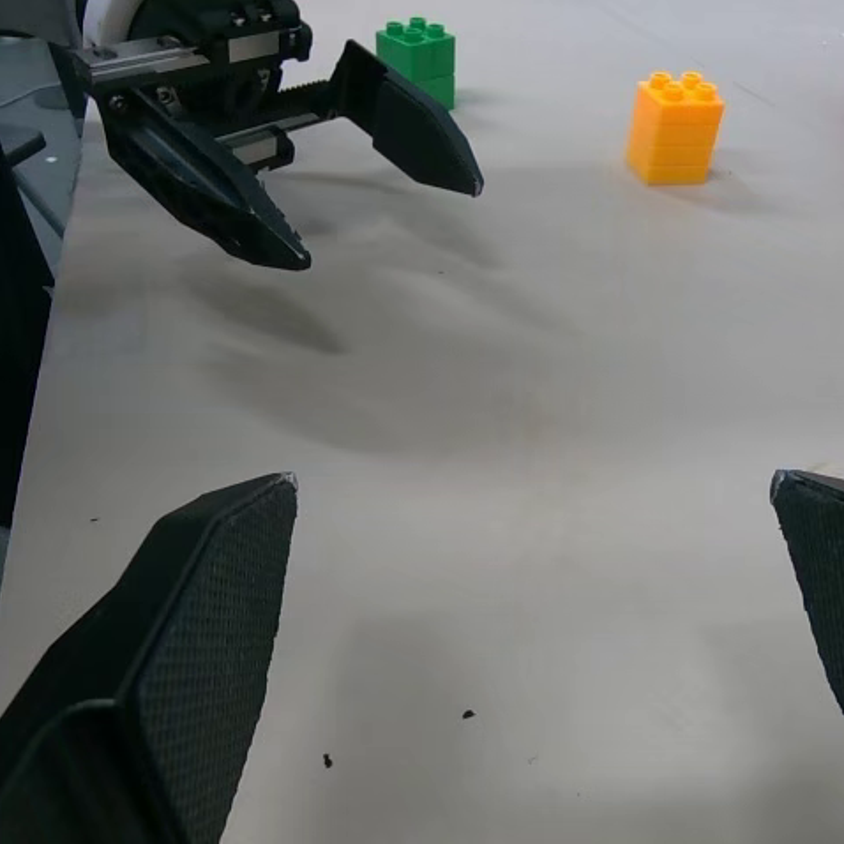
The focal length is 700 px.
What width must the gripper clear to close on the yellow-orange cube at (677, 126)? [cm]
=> 4.1 centimetres.
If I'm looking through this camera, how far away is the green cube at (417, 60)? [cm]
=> 36.0 centimetres.
